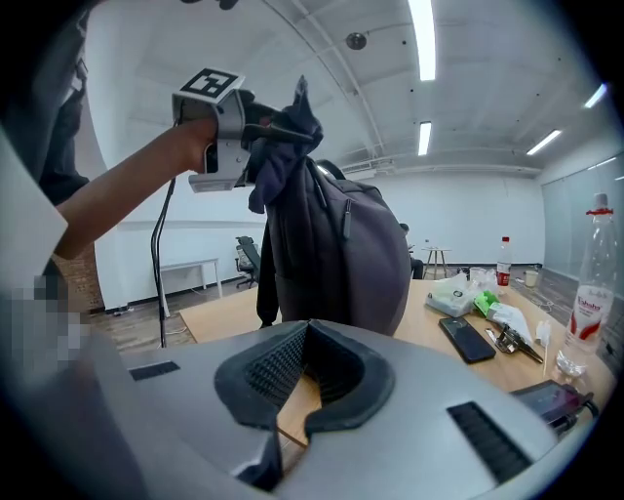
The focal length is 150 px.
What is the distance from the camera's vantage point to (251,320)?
0.417 meters

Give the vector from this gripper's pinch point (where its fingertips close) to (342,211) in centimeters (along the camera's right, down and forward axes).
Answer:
(5.0, -10.0, 7.7)

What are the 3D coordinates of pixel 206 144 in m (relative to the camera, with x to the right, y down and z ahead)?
(-0.119, -0.120, 0.129)

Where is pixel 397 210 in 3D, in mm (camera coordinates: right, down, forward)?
(2552, -1084, 3843)

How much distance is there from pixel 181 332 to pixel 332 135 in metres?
4.639

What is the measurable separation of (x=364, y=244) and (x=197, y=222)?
3.526 meters

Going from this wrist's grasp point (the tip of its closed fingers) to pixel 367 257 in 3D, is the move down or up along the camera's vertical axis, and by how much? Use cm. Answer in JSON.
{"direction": "up", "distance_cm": 4.1}

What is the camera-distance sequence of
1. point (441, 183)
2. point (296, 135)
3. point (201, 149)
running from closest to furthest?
1. point (201, 149)
2. point (296, 135)
3. point (441, 183)

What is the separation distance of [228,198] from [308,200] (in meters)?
3.734

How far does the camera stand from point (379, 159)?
340.8 cm

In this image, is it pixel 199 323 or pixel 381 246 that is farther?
pixel 199 323

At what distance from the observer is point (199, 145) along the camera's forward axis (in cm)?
12.8

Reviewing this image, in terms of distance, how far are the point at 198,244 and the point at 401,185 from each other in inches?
213.37

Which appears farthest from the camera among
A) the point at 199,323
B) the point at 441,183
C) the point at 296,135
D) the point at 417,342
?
the point at 441,183

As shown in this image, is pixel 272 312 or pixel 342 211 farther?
pixel 272 312

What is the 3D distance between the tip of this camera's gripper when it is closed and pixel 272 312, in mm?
299

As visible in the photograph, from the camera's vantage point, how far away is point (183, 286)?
8.077 feet

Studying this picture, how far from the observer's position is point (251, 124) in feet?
0.467

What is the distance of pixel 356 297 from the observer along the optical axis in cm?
17.1

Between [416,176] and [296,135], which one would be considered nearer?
[296,135]

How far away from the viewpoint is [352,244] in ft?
0.573

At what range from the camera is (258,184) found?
18.7 centimetres

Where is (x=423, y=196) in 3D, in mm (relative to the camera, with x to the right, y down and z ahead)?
(3167, -1414, 3370)

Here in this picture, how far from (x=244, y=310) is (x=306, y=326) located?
18.97 inches

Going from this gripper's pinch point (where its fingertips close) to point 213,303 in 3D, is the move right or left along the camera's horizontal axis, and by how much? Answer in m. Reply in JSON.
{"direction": "left", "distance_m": 0.392}

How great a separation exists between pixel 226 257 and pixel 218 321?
3.348 metres

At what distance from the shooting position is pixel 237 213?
342.5cm
